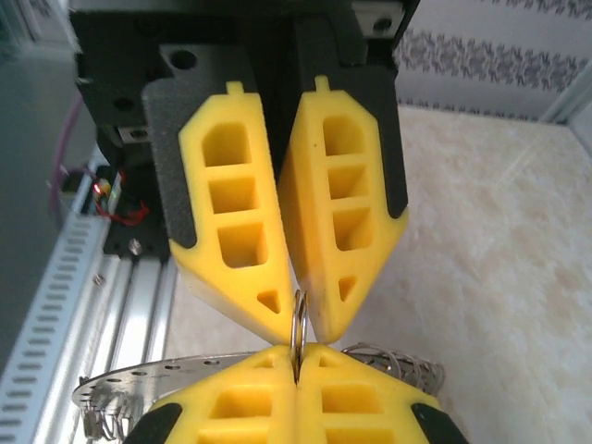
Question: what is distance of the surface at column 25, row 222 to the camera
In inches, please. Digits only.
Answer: 15.5

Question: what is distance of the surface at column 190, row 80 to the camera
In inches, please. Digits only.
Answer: 3.3

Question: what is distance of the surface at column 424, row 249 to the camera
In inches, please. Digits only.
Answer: 18.6

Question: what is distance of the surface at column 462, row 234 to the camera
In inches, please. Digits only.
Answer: 19.6

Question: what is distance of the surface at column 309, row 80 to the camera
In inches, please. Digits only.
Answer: 3.5

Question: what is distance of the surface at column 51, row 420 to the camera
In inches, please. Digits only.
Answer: 11.6

